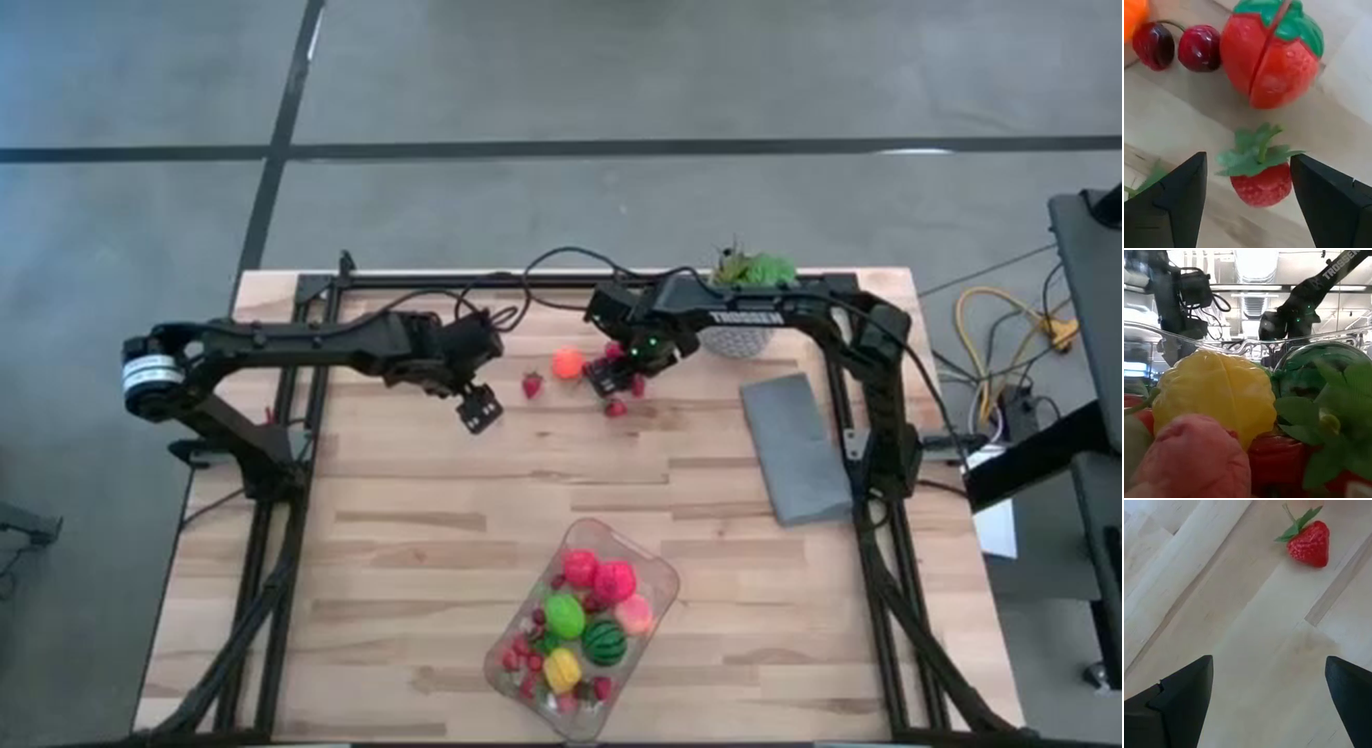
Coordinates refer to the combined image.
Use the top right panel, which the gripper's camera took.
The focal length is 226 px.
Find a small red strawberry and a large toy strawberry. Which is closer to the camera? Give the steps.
Small red strawberry: pixel (1260, 182), depth ≈ 11.4 cm
Large toy strawberry: pixel (1272, 51), depth ≈ 8.1 cm
Depths: 8.1 < 11.4
Answer: large toy strawberry
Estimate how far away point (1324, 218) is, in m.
0.077
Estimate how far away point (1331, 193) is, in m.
0.072
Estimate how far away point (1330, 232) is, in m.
0.074
